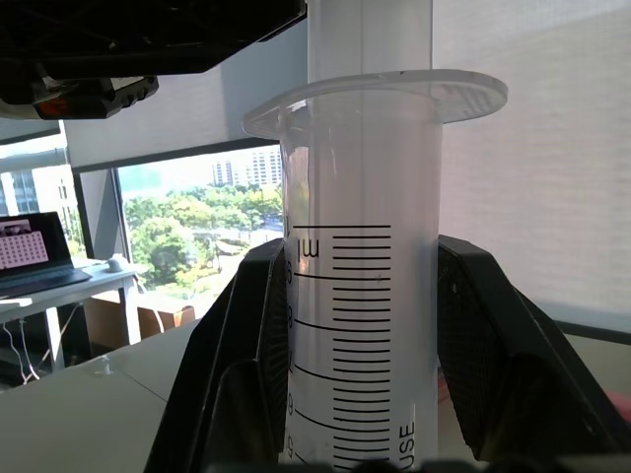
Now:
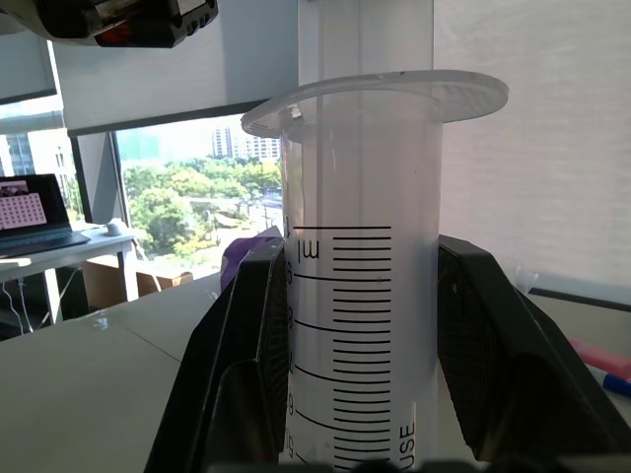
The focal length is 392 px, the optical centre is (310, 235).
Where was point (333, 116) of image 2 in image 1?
moved
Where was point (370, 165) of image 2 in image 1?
moved
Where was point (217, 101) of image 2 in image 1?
[218, 136]
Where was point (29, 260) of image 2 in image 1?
[30, 300]
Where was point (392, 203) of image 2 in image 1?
moved
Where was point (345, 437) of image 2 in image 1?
moved
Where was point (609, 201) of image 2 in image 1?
[607, 234]
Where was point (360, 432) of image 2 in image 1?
moved
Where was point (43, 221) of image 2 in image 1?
[45, 259]
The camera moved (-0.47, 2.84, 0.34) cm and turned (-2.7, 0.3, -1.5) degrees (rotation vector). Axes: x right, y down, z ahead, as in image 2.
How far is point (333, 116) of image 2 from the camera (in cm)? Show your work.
Match in image 1: it moved, so can't triangulate
Depth ≈ 8.0 cm
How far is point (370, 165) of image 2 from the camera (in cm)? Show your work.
Match in image 1: it moved, so can't triangulate
Depth ≈ 7.8 cm
